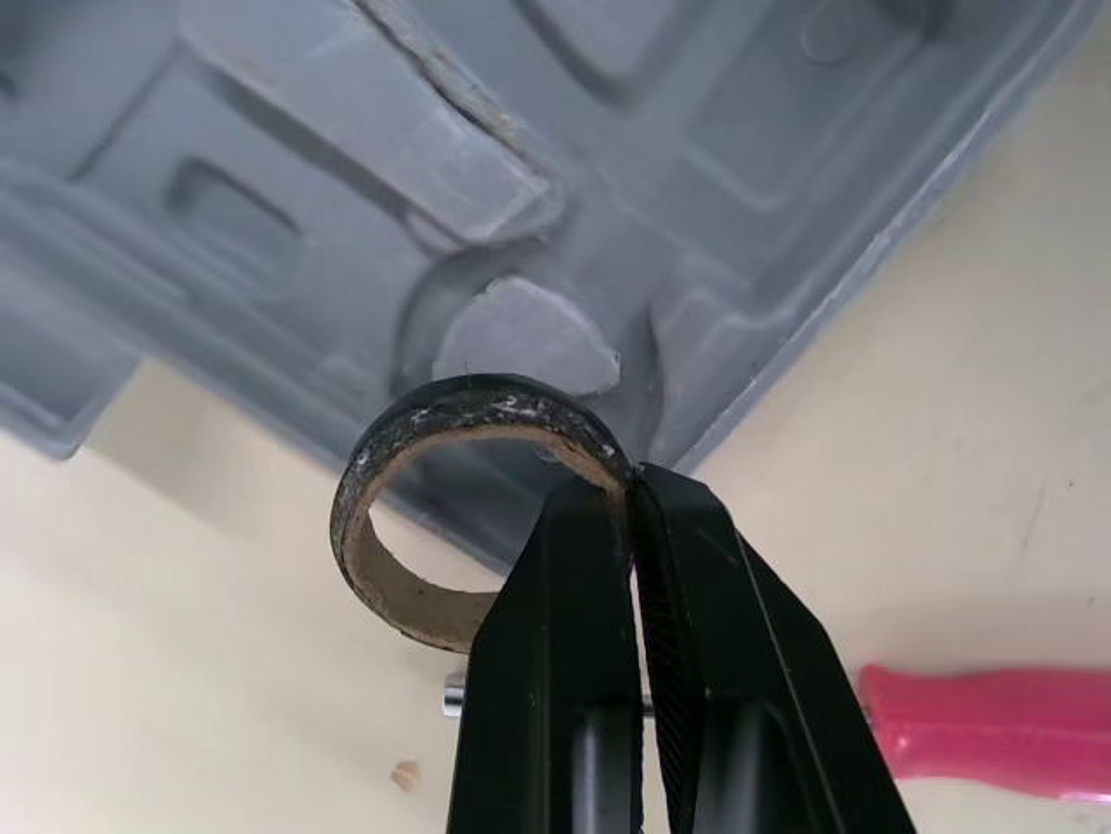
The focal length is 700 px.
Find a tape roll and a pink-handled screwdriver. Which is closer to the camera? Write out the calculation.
Tape roll: at (386, 588), depth ≈ 9.8 cm
Pink-handled screwdriver: at (990, 732), depth ≈ 13.6 cm
Comparison: 9.8 < 13.6
Closer: tape roll
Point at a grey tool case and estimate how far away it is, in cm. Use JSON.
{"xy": [731, 211], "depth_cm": 10.6}
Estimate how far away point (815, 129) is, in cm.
10.0
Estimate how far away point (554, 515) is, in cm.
7.9
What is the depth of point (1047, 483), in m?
0.126
